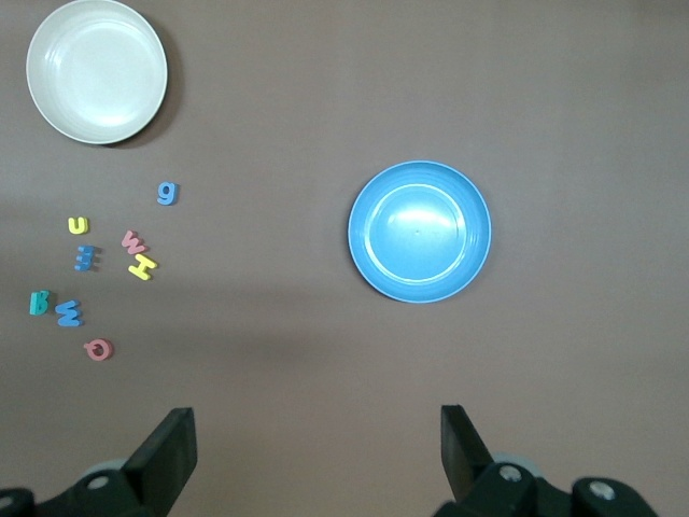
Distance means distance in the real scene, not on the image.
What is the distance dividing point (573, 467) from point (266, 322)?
502mm

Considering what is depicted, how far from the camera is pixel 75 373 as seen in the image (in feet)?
2.05

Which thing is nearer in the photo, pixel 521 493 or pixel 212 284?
pixel 521 493

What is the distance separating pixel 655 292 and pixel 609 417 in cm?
19.4

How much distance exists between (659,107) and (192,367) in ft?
2.53

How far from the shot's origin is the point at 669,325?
59.6cm

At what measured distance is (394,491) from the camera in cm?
62.0

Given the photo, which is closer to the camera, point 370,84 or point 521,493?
point 521,493

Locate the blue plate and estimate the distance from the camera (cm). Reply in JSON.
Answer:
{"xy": [419, 232], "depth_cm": 59.7}

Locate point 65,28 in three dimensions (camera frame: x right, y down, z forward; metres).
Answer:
(-0.397, -0.326, 0.582)

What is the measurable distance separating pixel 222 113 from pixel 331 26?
0.20 meters

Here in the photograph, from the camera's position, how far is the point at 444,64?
58.7 centimetres

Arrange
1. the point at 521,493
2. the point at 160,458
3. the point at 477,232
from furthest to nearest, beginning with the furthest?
the point at 477,232 → the point at 160,458 → the point at 521,493

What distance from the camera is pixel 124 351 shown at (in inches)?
24.50

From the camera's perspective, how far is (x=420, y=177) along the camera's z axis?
0.59 m

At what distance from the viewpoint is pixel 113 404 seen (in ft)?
2.06

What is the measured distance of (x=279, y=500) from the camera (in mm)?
626

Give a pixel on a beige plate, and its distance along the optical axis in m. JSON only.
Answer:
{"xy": [97, 71], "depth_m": 0.593}

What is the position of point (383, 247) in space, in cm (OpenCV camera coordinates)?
(5.3, -1.8, 59.9)
